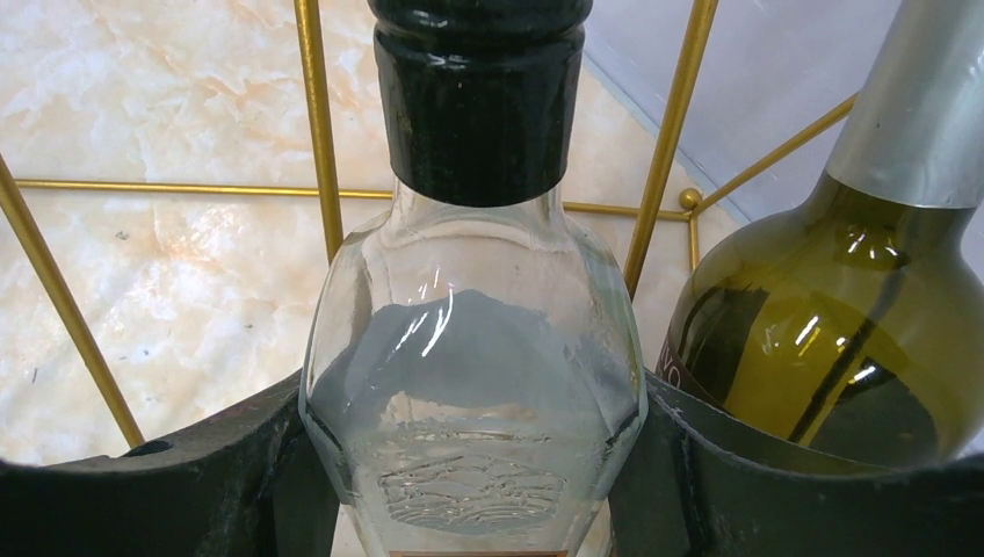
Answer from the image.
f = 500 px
can u tell if the bottle label at (667, 362) is left or right of gripper
right
From this vantage point, how far off is the bottle label at (667, 362)?
14.9 cm
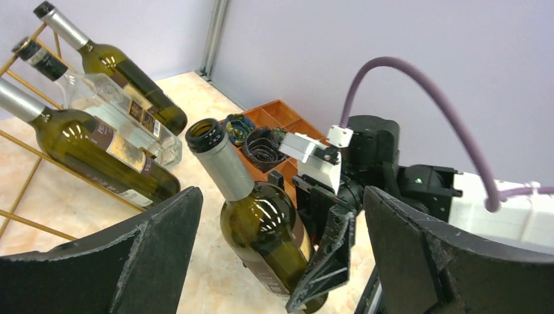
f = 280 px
can u tell if the wine bottle at (81, 143) is left or right of gripper
left
From this vantage point, how far off is the wine bottle at (81, 143)?
36.4 cm
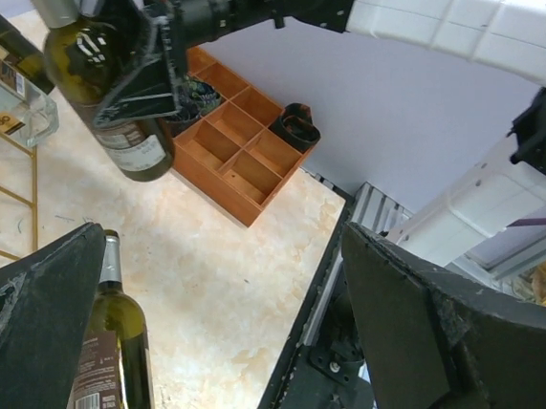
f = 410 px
can u tell if the bottle label at (94, 361) is left or right of gripper
left
From this vantage point, how far off is the bottle label at (94, 361)?
38.5 cm
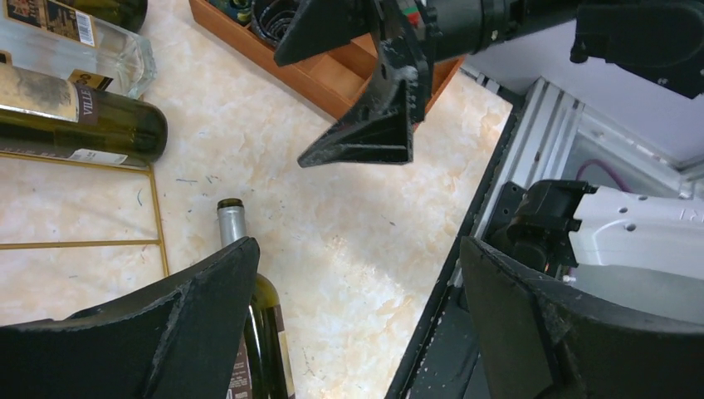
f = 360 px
can u tell if the bottle label at (40, 17) is left or right of gripper
left
From this vantage point, how far off is the bottle label at (40, 17)?
33.7 cm
